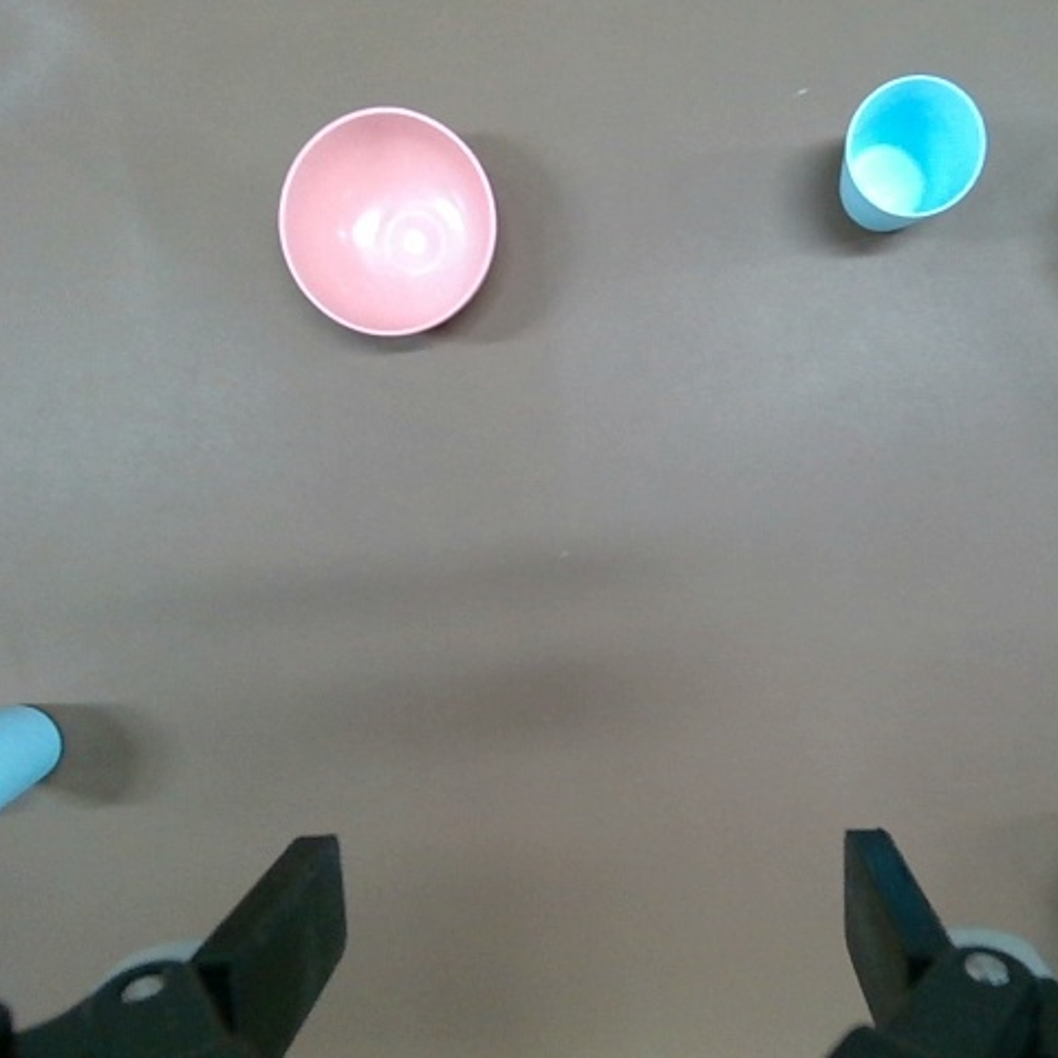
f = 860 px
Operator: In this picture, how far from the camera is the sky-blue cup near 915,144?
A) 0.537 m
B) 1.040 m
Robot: A
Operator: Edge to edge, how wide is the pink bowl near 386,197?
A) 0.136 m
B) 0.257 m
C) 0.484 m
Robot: A
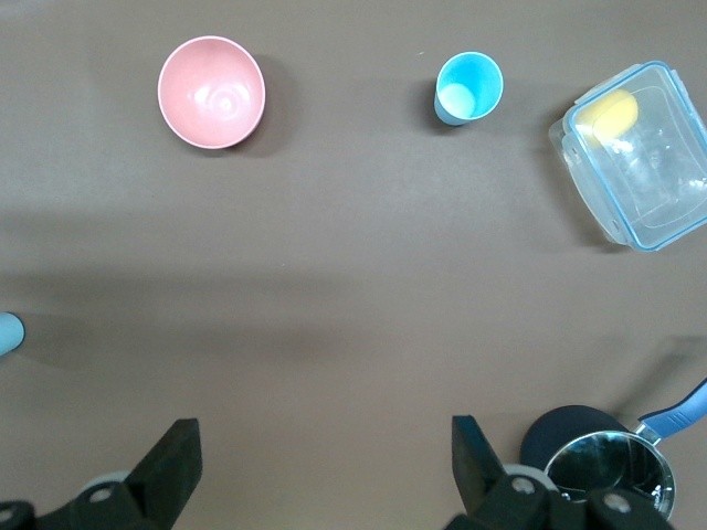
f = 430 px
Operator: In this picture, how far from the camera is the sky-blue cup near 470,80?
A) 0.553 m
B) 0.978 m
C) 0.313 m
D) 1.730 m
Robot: A
